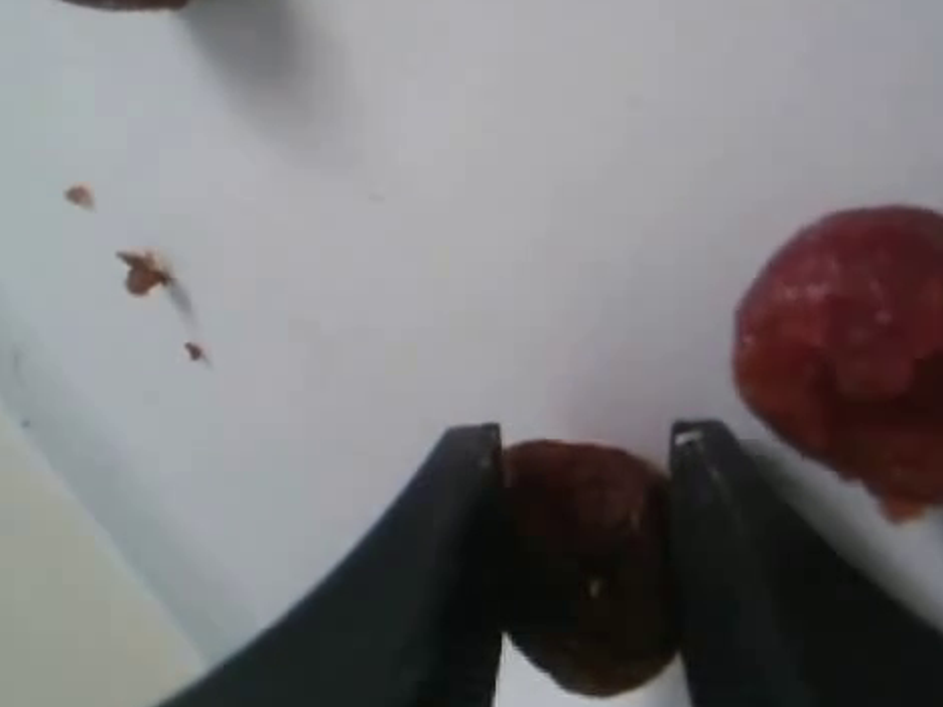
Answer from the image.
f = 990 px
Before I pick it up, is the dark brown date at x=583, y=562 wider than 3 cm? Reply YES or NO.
NO

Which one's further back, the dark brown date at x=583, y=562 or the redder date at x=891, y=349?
The dark brown date sits farther back.

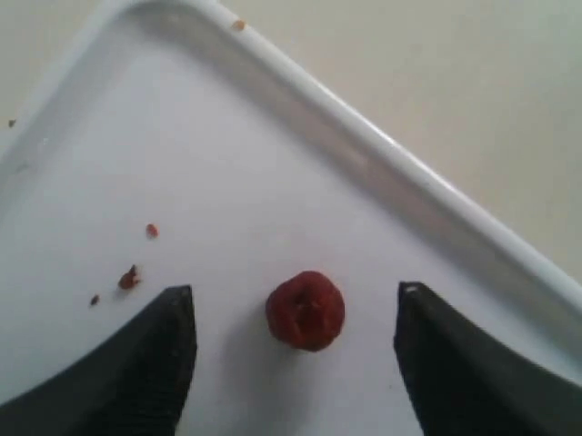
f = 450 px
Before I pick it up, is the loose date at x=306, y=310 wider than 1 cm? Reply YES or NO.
YES

